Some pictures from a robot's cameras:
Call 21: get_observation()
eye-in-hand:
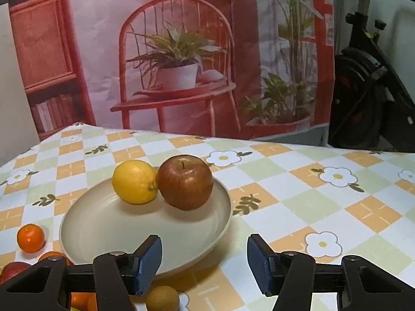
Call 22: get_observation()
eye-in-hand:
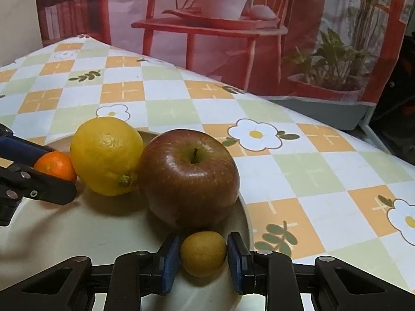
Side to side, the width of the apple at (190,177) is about 6.2cm.
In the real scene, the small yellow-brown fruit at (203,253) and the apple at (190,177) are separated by 4.1cm, point to point.
